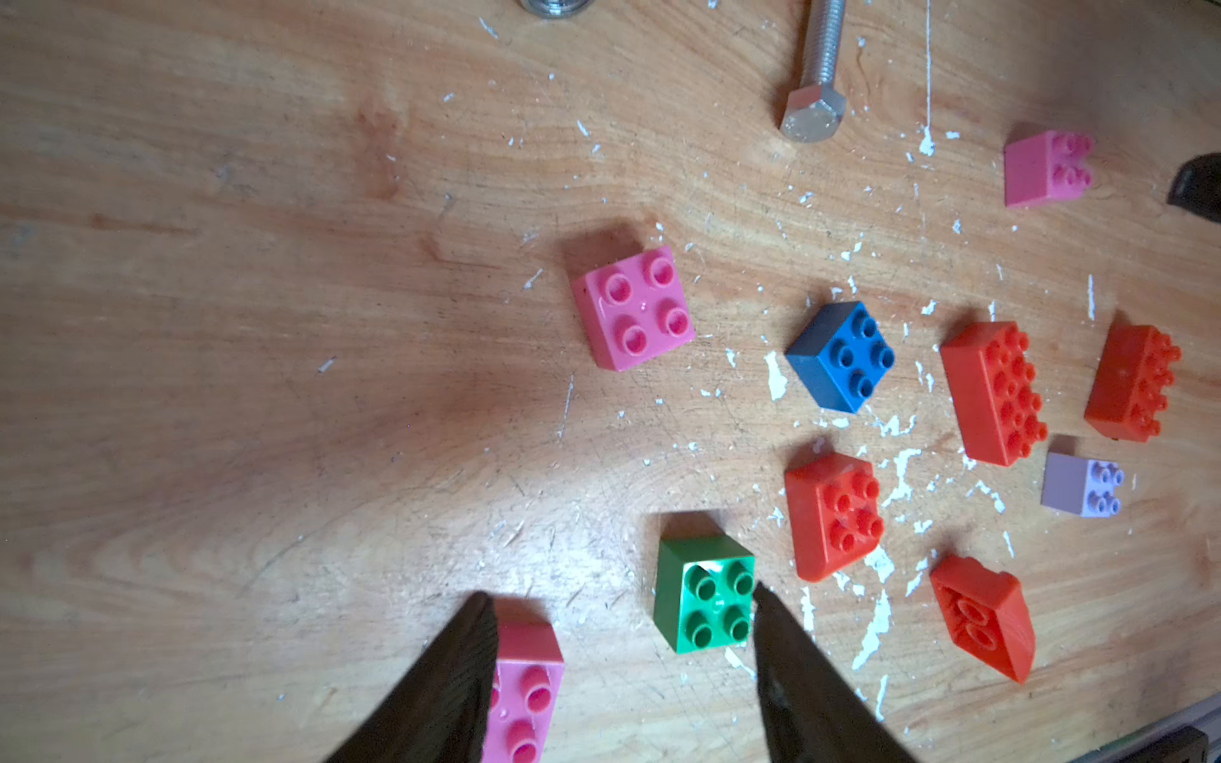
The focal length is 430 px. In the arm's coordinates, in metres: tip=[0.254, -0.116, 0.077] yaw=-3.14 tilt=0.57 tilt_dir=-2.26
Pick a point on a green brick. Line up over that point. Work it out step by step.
Green brick: pixel (706, 568)
Where the gripper would land: (550, 515)
Error right in the image ≈ 0.052 m
Error up in the image ≈ -0.018 m
Image right, in the arm's axes = (cos(yaw), sin(yaw)) = (cos(-3.14), sin(-3.14)) = (-1.000, -0.002)
Image up, in the arm's axes = (-sin(yaw), cos(yaw)) = (0.002, -1.000)
Move = error right × image right + error up × image up = 0.052 × (-1.000, -0.002) + (-0.018) × (0.002, -1.000) = (-0.052, 0.018) m
Target = tip + move = (0.254, -0.116) + (-0.052, 0.018) = (0.202, -0.098) m
Length of the move = √((-0.052)² + 0.018²) = 0.055 m
Lined up already (within 0.02 m)? 0.055 ≥ 0.02, so no
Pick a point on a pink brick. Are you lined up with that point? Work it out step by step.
Pink brick: pixel (629, 297)
Where the gripper would land: (550, 515)
Error right in the image ≈ 0.020 m
Error up in the image ≈ 0.071 m
Image right, in the arm's axes = (cos(yaw), sin(yaw)) = (cos(-3.14), sin(-3.14)) = (-1.000, -0.002)
Image up, in the arm's axes = (-sin(yaw), cos(yaw)) = (0.002, -1.000)
Move = error right × image right + error up × image up = 0.020 × (-1.000, -0.002) + 0.071 × (0.002, -1.000) = (-0.020, -0.071) m
Target = tip + move = (0.254, -0.116) + (-0.020, -0.071) = (0.234, -0.187) m
Length of the move = √((-0.020)² + (-0.071)²) = 0.074 m
Lined up (within 0.02 m)? 0.074 ≥ 0.02, so no
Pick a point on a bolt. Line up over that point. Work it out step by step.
Bolt: pixel (816, 109)
Where the gripper would land: (550, 515)
Error right in the image ≈ 0.099 m
Error up in the image ≈ 0.142 m
Image right, in the arm's axes = (cos(yaw), sin(yaw)) = (cos(-3.14), sin(-3.14)) = (-1.000, -0.002)
Image up, in the arm's axes = (-sin(yaw), cos(yaw)) = (0.002, -1.000)
Move = error right × image right + error up × image up = 0.099 × (-1.000, -0.002) + 0.142 × (0.002, -1.000) = (-0.099, -0.142) m
Target = tip + move = (0.254, -0.116) + (-0.099, -0.142) = (0.155, -0.258) m
Length of the move = √((-0.099)² + (-0.142)²) = 0.173 m
Lined up already (within 0.02 m)? 0.173 ≥ 0.02, so no
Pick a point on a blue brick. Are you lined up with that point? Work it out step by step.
Blue brick: pixel (841, 356)
Where the gripper would land: (550, 515)
Error right in the image ≈ 0.111 m
Error up in the image ≈ 0.053 m
Image right, in the arm's axes = (cos(yaw), sin(yaw)) = (cos(-3.14), sin(-3.14)) = (-1.000, -0.002)
Image up, in the arm's axes = (-sin(yaw), cos(yaw)) = (0.002, -1.000)
Move = error right × image right + error up × image up = 0.111 × (-1.000, -0.002) + 0.053 × (0.002, -1.000) = (-0.111, -0.053) m
Target = tip + move = (0.254, -0.116) + (-0.111, -0.053) = (0.143, -0.169) m
Length of the move = √((-0.111)² + (-0.053)²) = 0.123 m
Lined up (within 0.02 m)? 0.123 ≥ 0.02, so no
